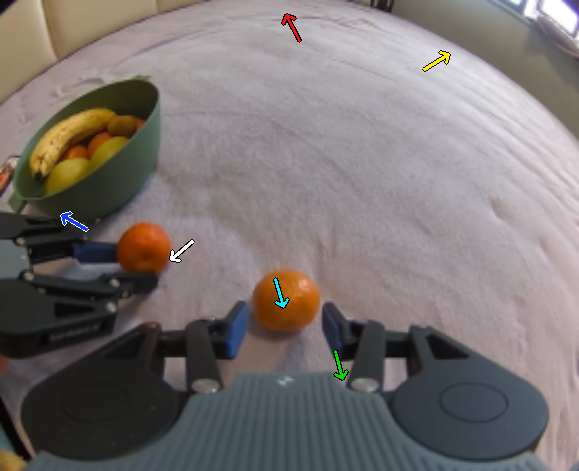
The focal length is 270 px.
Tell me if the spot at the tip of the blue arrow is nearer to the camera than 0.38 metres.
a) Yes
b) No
a) Yes
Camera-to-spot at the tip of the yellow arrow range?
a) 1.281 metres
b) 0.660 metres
b) 0.660 metres
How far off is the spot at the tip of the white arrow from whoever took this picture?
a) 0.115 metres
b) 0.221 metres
b) 0.221 metres
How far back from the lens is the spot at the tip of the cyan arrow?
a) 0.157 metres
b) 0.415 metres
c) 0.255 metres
a) 0.157 metres
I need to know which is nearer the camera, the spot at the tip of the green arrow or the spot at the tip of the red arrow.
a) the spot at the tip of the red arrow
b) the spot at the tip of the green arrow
b) the spot at the tip of the green arrow
